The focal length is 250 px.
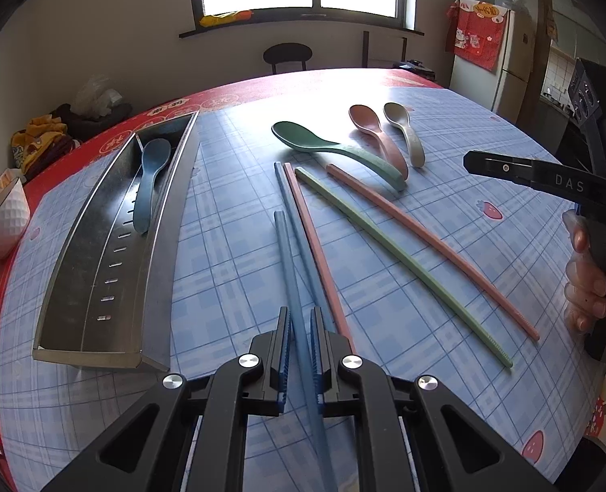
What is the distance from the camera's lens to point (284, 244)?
0.164m

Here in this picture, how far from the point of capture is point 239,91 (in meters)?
0.426

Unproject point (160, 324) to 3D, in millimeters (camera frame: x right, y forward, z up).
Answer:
(-76, 112, -42)

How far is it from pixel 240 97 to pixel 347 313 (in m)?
0.435

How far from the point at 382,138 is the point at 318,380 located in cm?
23.1

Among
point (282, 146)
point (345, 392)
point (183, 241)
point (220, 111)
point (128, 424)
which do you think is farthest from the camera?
point (220, 111)

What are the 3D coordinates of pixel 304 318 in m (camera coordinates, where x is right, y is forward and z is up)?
(0.001, 0.132, -0.040)

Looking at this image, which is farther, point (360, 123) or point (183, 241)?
point (360, 123)

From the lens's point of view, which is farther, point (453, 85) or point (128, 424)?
point (453, 85)

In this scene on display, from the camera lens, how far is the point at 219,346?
0.400 feet

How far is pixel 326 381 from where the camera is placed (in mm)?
68

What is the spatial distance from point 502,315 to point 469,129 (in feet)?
1.116

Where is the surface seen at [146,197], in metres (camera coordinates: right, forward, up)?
(-0.135, 0.181, 0.043)

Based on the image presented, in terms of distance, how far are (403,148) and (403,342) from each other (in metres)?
0.218

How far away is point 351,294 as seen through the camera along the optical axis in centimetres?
14.1

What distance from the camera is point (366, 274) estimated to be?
149 millimetres

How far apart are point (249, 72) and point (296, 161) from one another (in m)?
1.169

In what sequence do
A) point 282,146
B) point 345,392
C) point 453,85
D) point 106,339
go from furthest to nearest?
point 453,85 > point 282,146 > point 106,339 > point 345,392

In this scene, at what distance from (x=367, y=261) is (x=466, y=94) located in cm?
197.4

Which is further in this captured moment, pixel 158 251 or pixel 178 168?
pixel 178 168

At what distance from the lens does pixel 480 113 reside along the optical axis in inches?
15.14

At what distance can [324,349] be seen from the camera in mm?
82

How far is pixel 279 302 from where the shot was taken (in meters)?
0.139
